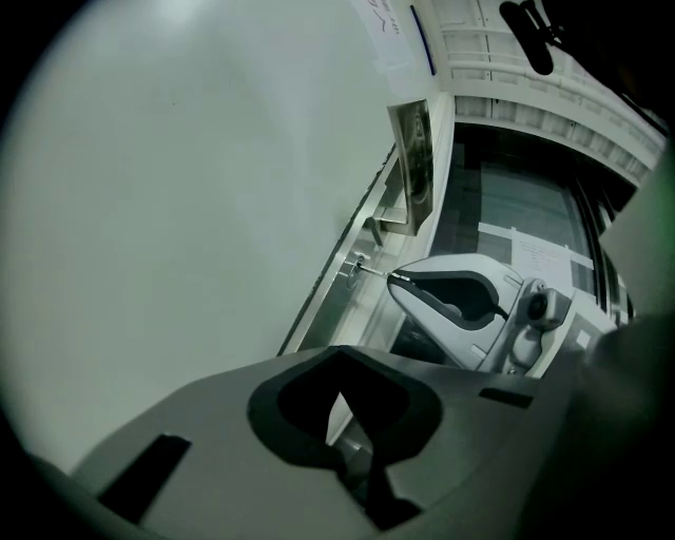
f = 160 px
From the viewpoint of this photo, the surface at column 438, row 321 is 11.0 centimeters away.
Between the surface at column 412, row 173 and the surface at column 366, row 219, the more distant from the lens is the surface at column 366, row 219.
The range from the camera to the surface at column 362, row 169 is 15.1 centimeters.
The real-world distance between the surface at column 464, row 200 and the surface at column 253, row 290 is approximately 87.6 centimeters.
